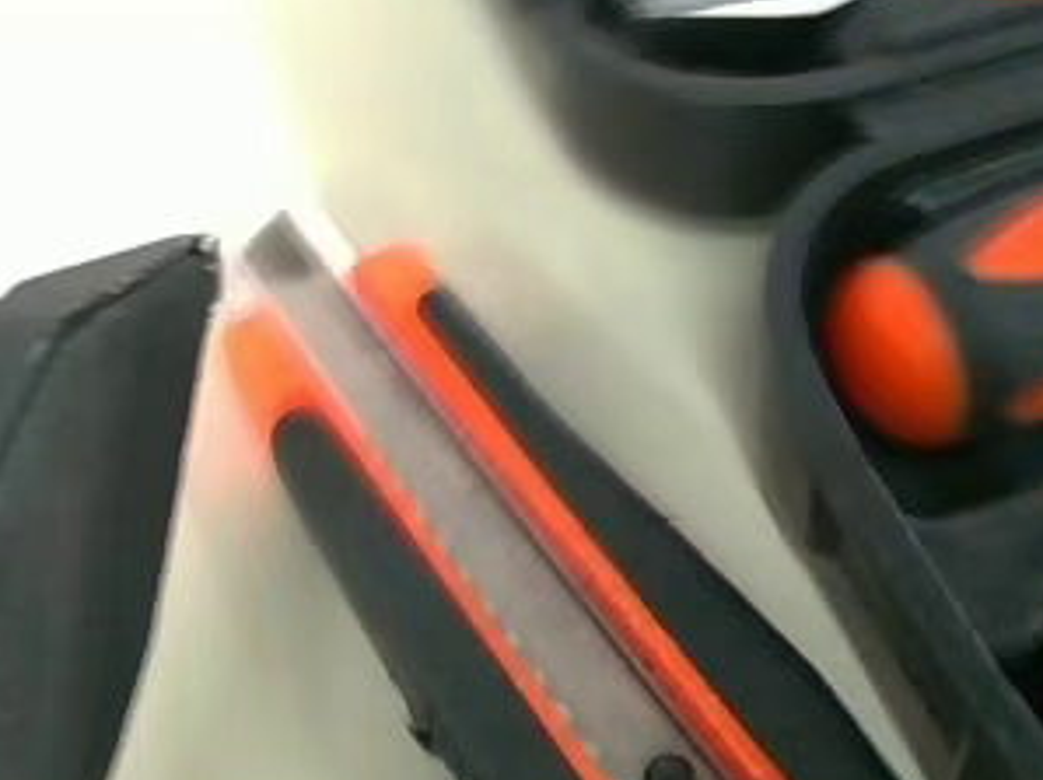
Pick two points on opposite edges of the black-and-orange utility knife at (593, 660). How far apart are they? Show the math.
Actual size ≈ 3.3 cm
Edges: (453, 768), (711, 570)
Apparent size = √((711 − 453)² + (768 − 570)²) = 325 px
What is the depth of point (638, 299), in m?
0.18
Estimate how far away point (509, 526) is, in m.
0.15
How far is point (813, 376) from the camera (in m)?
0.15
